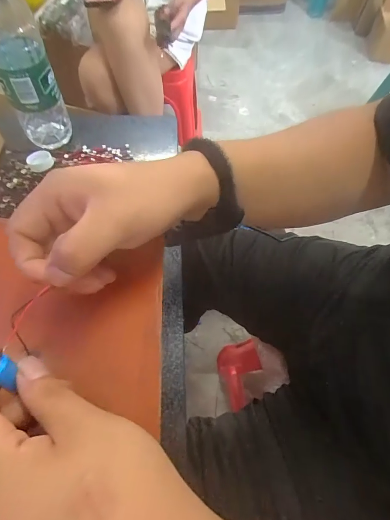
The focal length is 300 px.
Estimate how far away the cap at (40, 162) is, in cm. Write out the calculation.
Endpoints: (26, 161), (54, 161)
True span ≈ 3.9 cm
Apparent span = 54 − 26 = 28 px
Distance = focal length × true span / apparent span = 300 × 3.9 / 28 = 41.8 cm
